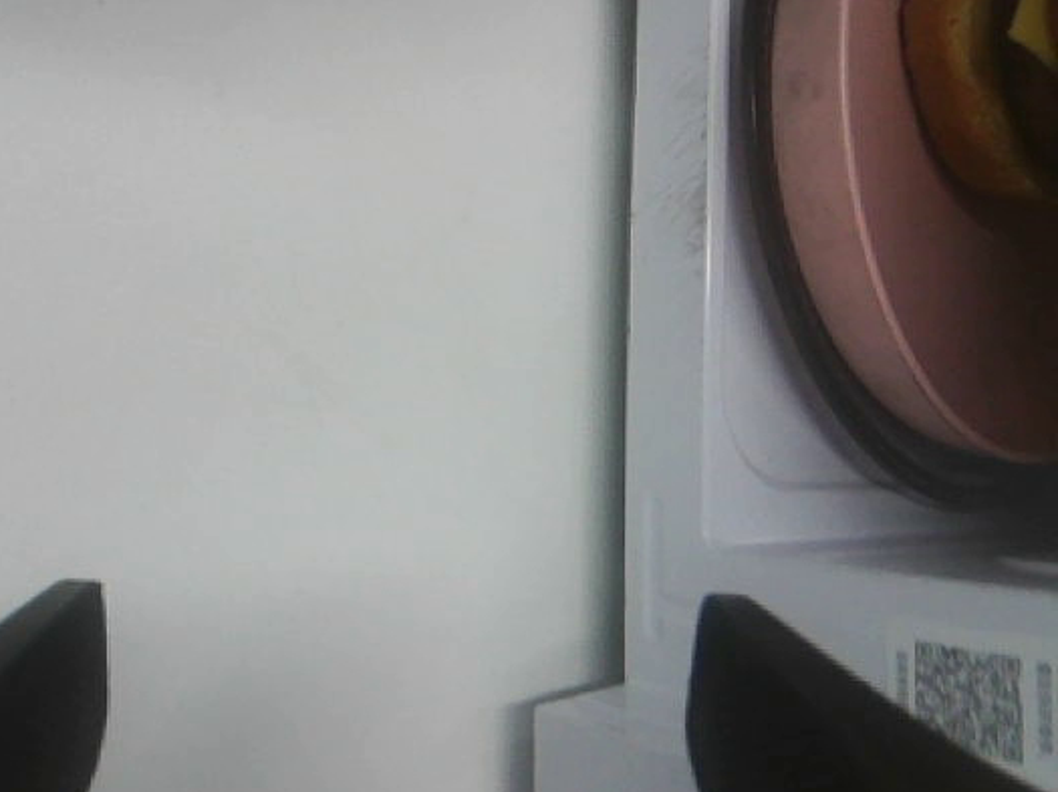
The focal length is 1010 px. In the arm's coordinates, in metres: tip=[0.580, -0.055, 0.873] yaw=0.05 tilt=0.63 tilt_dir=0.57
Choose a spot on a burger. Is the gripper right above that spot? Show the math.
Burger: pixel (980, 11)
Going straight down, the gripper lands at: (95, 502)
Gap right in the picture ≈ 0.242 m
Gap up in the picture ≈ 0.134 m
Picture right, in the arm's axes = (cos(yaw), sin(yaw)) = (cos(0.05), sin(0.05)) = (0.999, 0.050)
Picture up, in the arm's axes = (-sin(yaw), cos(yaw)) = (-0.050, 0.999)
Move = gap right × picture right + gap up × picture up = 0.242 × (0.999, 0.050) + 0.134 × (-0.050, 0.999) = (0.235, 0.146) m
Target = tip + move = (0.580, -0.055) + (0.235, 0.146) = (0.815, 0.091) m
Length of the move = √(0.235² + 0.146²) = 0.277 m
Lined up (within 0.02 m)? 0.277 ≥ 0.02, so no
